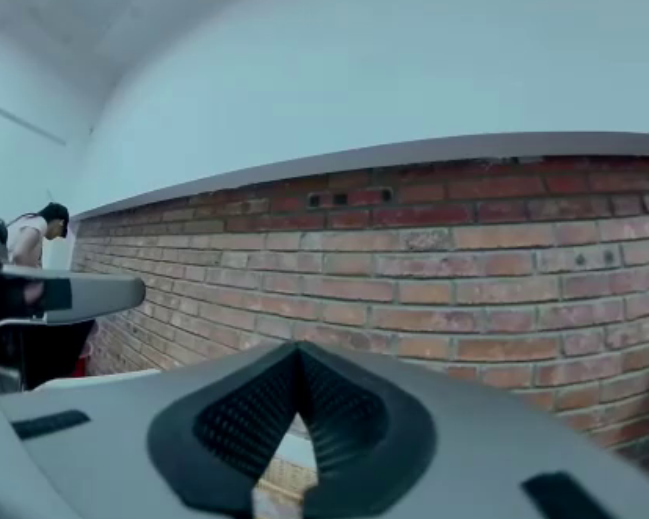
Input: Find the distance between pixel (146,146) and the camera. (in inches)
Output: 32.0
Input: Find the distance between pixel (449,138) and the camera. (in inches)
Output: 15.2
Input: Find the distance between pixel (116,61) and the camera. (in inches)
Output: 53.0
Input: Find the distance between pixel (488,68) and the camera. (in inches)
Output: 14.1
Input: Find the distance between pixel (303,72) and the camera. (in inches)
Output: 21.0
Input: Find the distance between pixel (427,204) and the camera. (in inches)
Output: 20.1
